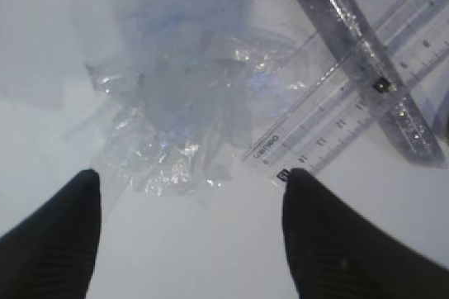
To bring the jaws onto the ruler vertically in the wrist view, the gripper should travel 2 mm up.
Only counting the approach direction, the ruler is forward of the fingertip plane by 53 mm.
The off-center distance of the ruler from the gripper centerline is 57 mm to the right.
